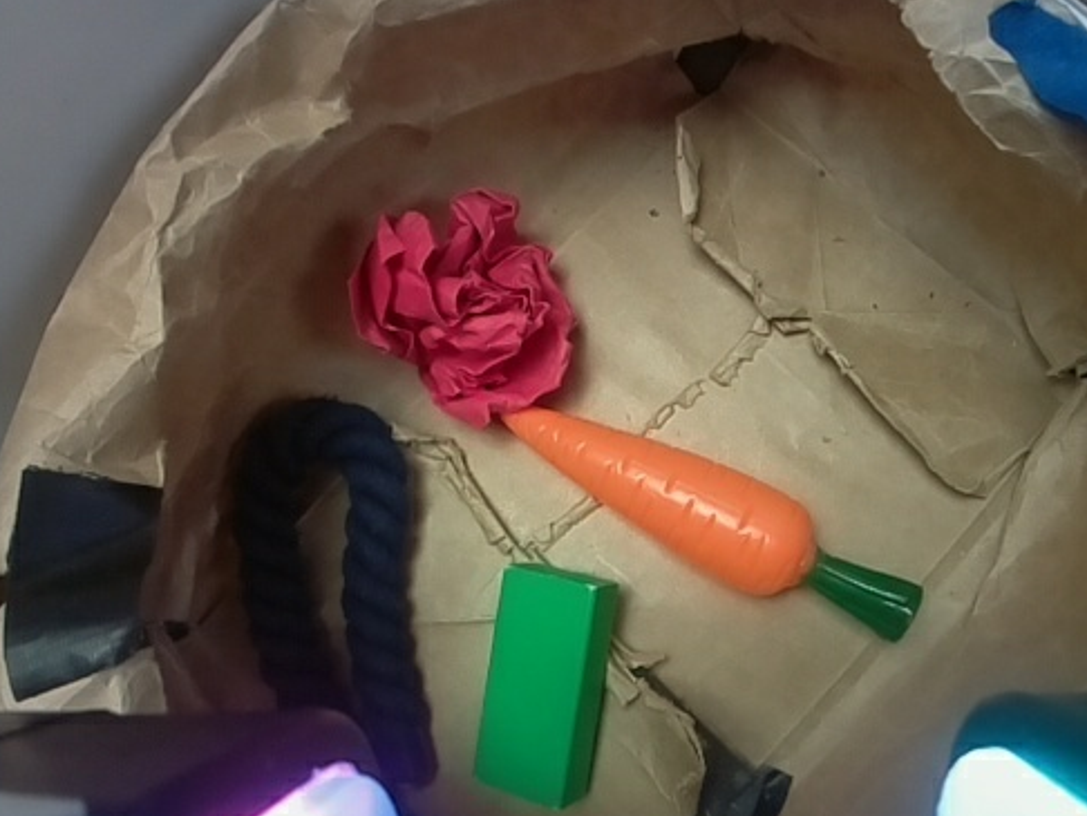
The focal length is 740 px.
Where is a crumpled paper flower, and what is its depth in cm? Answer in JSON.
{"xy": [468, 307], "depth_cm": 18.8}
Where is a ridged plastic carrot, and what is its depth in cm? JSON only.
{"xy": [672, 501], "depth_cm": 20.0}
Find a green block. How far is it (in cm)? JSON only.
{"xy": [544, 685], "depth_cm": 19.6}
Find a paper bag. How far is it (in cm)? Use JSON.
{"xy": [859, 247], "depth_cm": 23.3}
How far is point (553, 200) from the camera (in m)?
0.233
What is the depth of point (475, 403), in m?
0.205
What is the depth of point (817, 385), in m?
0.226
